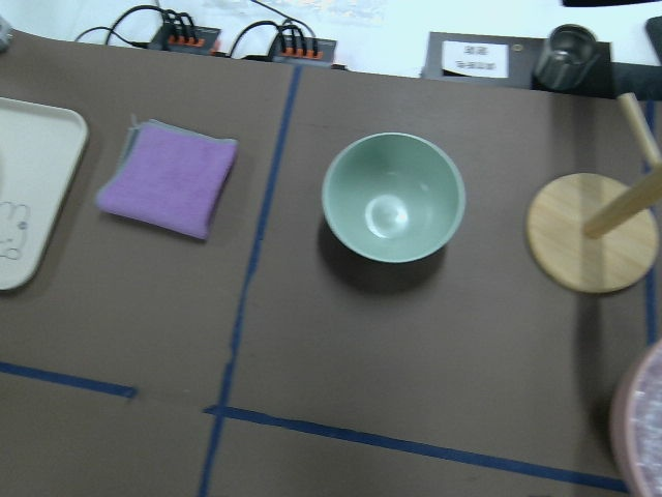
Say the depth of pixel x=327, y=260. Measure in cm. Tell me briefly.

Somewhere near 50.5 cm.

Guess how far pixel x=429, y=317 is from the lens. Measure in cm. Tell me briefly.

Close to 48.1 cm.

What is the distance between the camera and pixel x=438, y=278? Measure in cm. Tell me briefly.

Roughly 49.2 cm from the viewpoint.

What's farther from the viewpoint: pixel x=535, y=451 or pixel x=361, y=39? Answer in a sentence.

That's pixel x=361, y=39.

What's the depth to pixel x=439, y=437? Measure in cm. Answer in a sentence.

It's about 44.7 cm away.

